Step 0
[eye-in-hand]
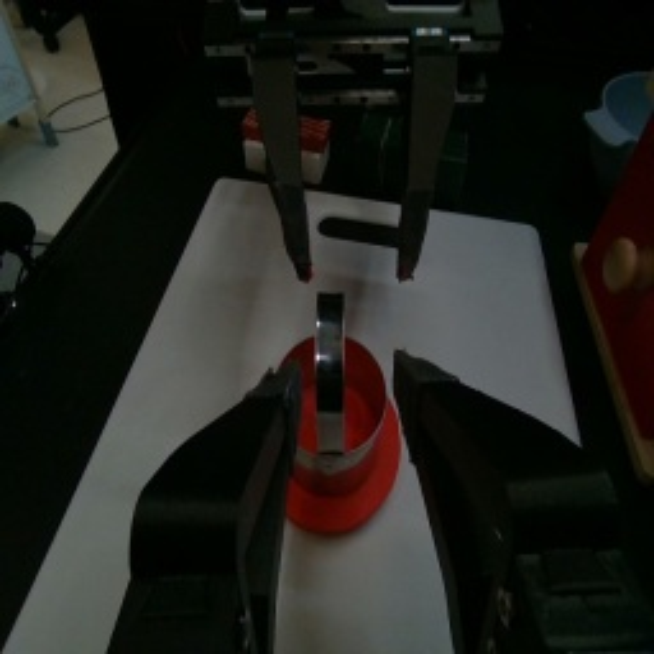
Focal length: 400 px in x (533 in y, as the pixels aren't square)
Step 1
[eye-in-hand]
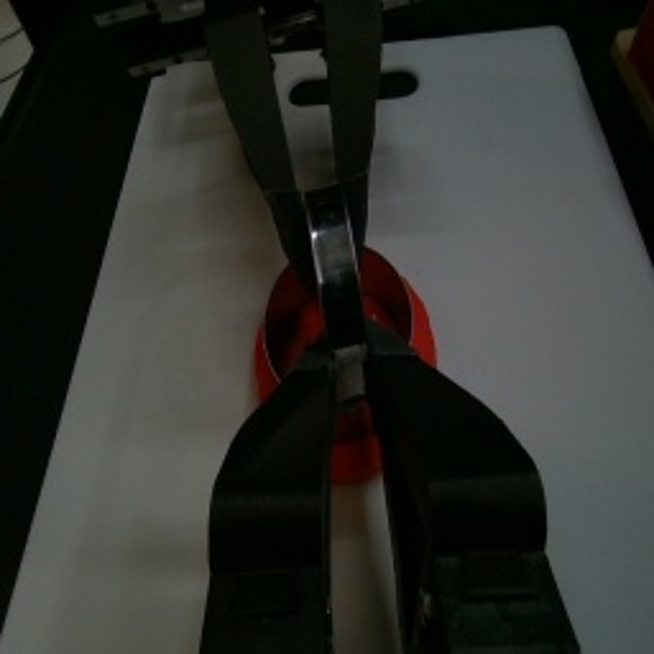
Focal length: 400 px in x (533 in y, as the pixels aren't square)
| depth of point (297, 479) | 76 millimeters |
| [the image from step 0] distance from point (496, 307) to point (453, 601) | 229 millimeters |
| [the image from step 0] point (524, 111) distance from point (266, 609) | 494 millimeters |
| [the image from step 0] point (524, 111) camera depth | 456 millimeters |
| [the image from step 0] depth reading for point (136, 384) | 259 millimeters |
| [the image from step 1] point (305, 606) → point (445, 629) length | 24 millimeters |
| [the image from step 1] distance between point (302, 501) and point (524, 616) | 39 millimeters |
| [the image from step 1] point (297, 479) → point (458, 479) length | 30 millimeters |
